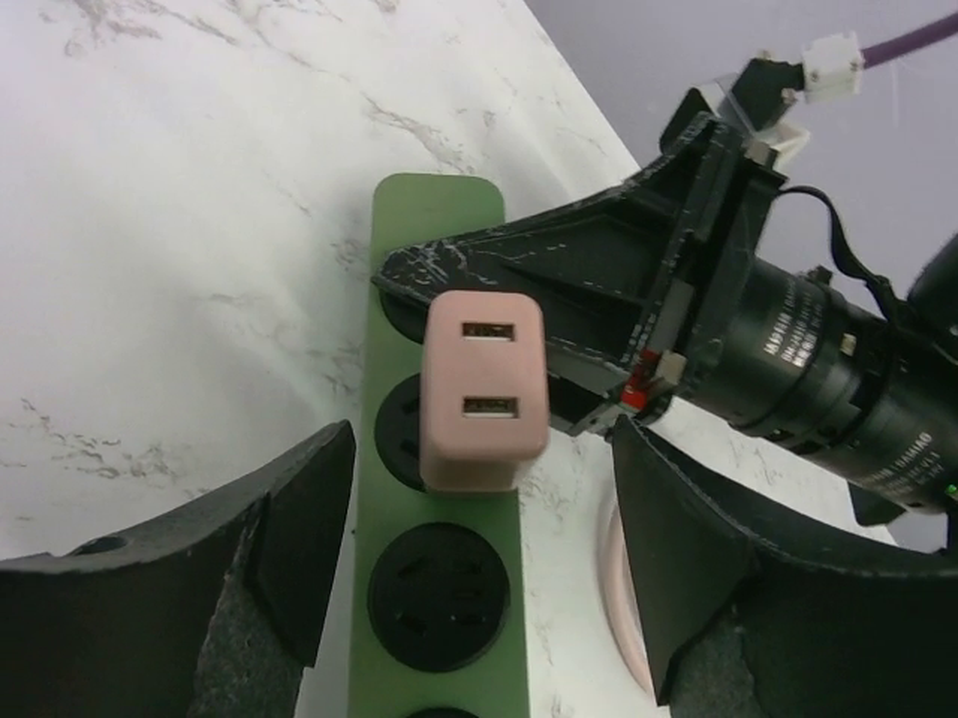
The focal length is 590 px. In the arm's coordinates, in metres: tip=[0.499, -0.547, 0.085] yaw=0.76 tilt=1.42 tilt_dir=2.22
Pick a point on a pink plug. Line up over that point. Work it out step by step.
Pink plug: pixel (484, 392)
Going straight down, the gripper lands at: (481, 434)
Error right in the image ≈ -0.015 m
Error up in the image ≈ -0.001 m
Image right, in the arm's axes = (cos(yaw), sin(yaw)) = (cos(0.76), sin(0.76)) = (0.725, 0.689)
Image up, in the arm's axes = (-sin(yaw), cos(yaw)) = (-0.689, 0.725)
Move = error right · image right + error up · image up = -0.015 · (0.725, 0.689) + (-0.001) · (-0.689, 0.725) = (-0.010, -0.011) m
New position = tip + move = (0.499, -0.547) + (-0.010, -0.011) = (0.489, -0.558) m
Length of the move = √((-0.010)² + (-0.011)²) = 0.015 m
Lined up before the move (within 0.02 m)? 0.015 < 0.02, so yes
